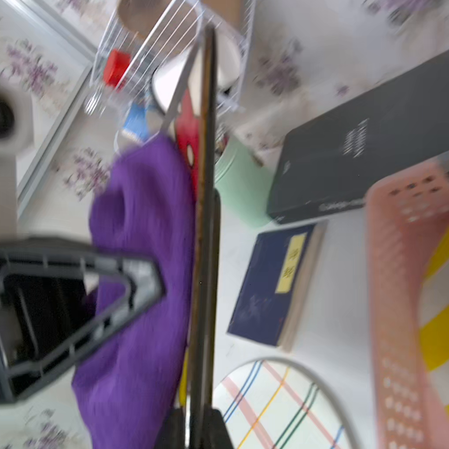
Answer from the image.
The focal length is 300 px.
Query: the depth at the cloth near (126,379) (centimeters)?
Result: It's roughly 11.5 cm from the lens.
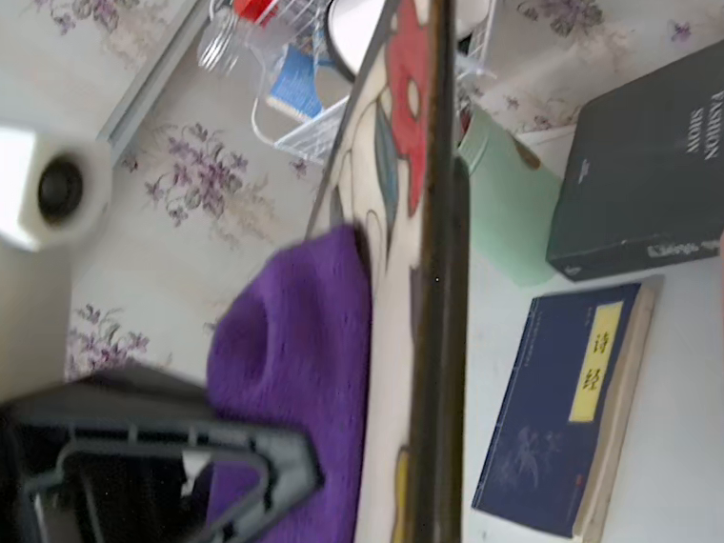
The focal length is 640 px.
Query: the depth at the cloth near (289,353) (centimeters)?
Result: It's roughly 16.9 cm from the lens.
